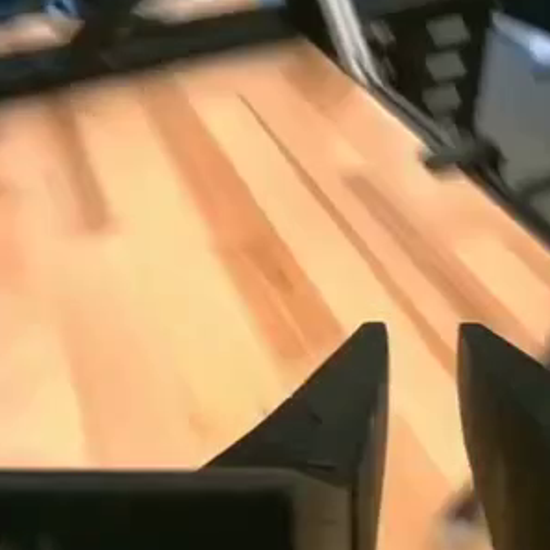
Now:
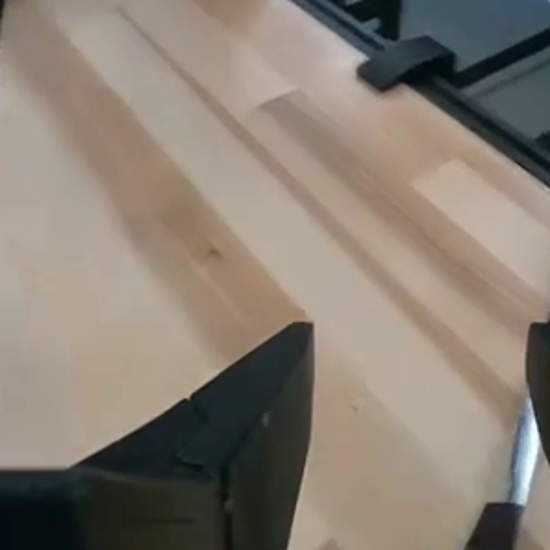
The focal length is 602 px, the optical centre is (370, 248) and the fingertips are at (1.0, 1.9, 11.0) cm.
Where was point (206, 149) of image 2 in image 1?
[291, 205]
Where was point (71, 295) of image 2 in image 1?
[173, 297]
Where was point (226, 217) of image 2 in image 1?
[297, 255]
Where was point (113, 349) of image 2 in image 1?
[199, 340]
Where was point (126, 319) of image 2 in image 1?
[211, 320]
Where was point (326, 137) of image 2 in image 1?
[388, 206]
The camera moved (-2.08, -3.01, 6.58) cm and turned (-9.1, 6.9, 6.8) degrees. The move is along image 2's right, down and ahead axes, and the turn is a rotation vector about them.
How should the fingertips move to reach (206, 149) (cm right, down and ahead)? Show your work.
Same point in image 1: (291, 205)
Lens distortion: small
Without the rotation = (291, 205) rotated by (9.1, -6.9, -6.8) degrees = (202, 120)
Disparity in y = 120 − 149 = -29 px
Pixels from centre = 120 − 248 = -128 px
Depth = (focal length × move down − pixels from centre × move ahead) / disparity = (602 × (-3.01) − (-128) × 6.58) / (-29) = (-1812.02 − (-842.24)) / (-29) = -969.78 / (-29) = 33.4 cm
Right of the camera = (x − centre x) × depth / focal length = (206 − 370) × 33.4 / 602 = -9.1 cm
Down from the camera = (y − centre y) × depth / focal length = (149 − 248) × 33.4 / 602 = -5.5 cm
Offset = (right, down, depth) − fingertips = (-9.1, -5.5, 33.4) − (1.0, 1.9, 11.0) = (-10.1, -7.4, 22.4) cm
Between the fingers? no
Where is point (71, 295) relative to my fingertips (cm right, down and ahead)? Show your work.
Same point in image 1: (173, 297)
Lens distortion: small
Without the rotation = (173, 297) rotated by (9.1, -6.9, -6.8) degrees = (92, 230)
Disparity in y = 230 − 295 = -65 px
Pixels from centre = 230 − 248 = -18 px
Depth = (focal length × move down − pixels from centre × move ahead) / disparity = (602 × (-3.01) − (-18) × 6.58) / (-65) = (-1812.02 − (-118.44)) / (-65) = -1693.58 / (-65) = 26.1 cm
Right of the camera = (x − centre x) × depth / focal length = (71 − 370) × 26.1 / 602 = -13.0 cm
Down from the camera = (y − centre y) × depth / focal length = (295 − 248) × 26.1 / 602 = 2.0 cm
Offset = (right, down, depth) − fingertips = (-13.0, 2.0, 26.1) − (1.0, 1.9, 11.0) = (-14.0, 0.1, 15.1) cm
Between the fingers? no
